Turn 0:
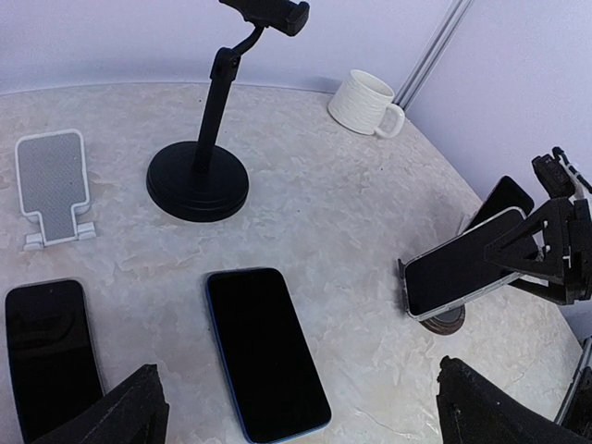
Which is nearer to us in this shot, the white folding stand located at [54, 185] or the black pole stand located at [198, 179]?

the white folding stand

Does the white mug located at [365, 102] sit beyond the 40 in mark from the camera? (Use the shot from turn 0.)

Nope.

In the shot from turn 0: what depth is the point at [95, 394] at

That's 6.7 in.

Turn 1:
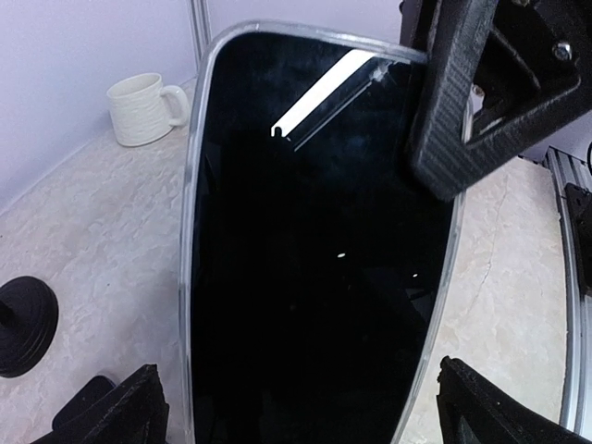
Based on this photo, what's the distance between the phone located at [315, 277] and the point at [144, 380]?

Best guess: 2.4 in.

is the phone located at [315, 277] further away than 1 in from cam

Yep.

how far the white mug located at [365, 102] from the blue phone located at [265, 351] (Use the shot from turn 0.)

About 16.9 in.

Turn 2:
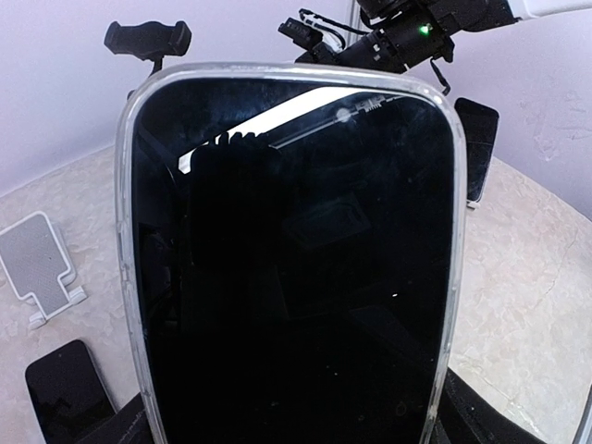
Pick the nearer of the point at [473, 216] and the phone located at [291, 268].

The phone located at [291, 268], by the look of it.

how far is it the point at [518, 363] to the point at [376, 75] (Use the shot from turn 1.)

They're about 10.3 in apart.

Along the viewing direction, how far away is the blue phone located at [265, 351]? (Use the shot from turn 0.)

9.6 in from the camera.

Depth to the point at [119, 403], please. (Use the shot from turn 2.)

The depth is 7.9 in.

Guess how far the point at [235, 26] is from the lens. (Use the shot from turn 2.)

Estimated at 20.8 in.

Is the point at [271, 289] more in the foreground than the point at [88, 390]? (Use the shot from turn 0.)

Nope.

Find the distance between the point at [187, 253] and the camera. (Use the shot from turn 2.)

Somewhere near 2.4 in.

